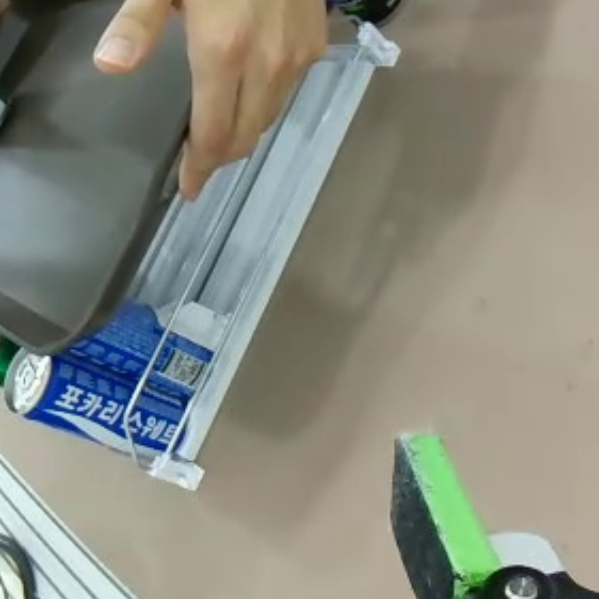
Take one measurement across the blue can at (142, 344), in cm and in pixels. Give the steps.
Real size ≈ 4.9 cm
Edges: (129, 379), (155, 313)
Size in pixels = √((155 - 129)² + (379 - 313)²) = 71 px
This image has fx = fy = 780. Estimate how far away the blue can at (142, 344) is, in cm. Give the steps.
Depth = focal length · real size / size in pixels = 780 · 4.9 / 71 = 53.8 cm
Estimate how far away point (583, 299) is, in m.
0.417
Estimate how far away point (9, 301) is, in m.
0.548
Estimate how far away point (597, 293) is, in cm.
41.1
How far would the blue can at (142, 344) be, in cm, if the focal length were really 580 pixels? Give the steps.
Depth = focal length · real size / size in pixels = 580 · 4.9 / 71 = 40.0 cm
